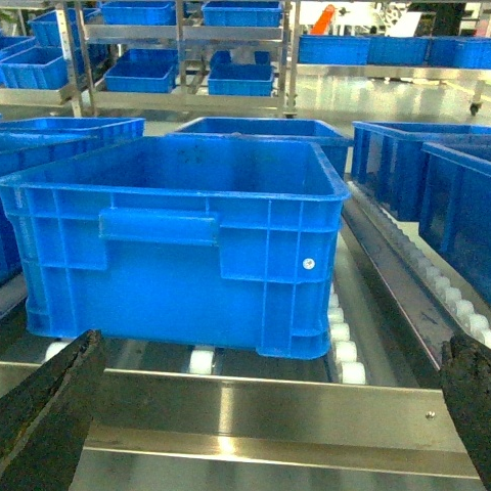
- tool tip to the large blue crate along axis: 9.6 inches
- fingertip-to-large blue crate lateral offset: left by 2.5 inches
